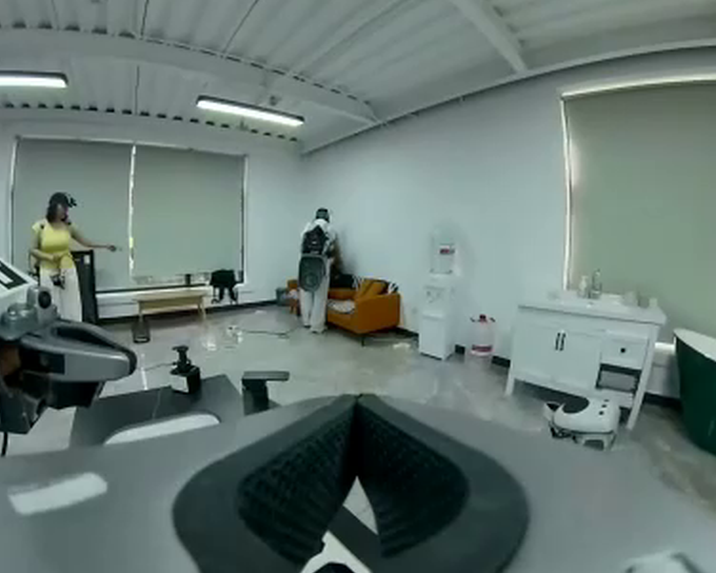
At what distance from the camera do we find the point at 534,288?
2.472 meters

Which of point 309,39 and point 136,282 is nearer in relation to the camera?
point 309,39

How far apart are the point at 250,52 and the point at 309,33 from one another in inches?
24.70

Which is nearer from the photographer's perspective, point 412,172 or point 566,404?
point 566,404

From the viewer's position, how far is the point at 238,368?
2.654m

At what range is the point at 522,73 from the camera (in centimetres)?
194.0

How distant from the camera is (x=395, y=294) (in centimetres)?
365.2

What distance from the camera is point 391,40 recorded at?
6.393 ft

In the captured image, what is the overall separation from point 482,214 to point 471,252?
415 mm

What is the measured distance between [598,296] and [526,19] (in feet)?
7.467

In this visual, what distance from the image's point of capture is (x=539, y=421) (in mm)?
1806

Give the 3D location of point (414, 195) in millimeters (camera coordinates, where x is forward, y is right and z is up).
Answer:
(3320, 684, 1098)

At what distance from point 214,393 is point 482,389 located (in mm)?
2187

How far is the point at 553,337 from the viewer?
189.7 centimetres

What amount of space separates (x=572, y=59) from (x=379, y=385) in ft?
10.603

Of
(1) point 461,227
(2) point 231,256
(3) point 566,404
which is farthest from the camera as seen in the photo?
(2) point 231,256

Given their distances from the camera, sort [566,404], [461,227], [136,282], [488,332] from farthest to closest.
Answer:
1. [136,282]
2. [461,227]
3. [488,332]
4. [566,404]

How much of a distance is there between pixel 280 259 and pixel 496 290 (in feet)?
12.135

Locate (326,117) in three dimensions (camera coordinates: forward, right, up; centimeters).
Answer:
(372.5, -46.2, 245.2)

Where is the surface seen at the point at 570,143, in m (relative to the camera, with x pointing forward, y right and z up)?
(2.056, 1.938, 1.244)

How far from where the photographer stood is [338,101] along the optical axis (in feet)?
9.656

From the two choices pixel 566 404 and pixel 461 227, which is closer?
pixel 566 404

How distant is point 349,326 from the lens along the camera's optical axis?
3.482 m
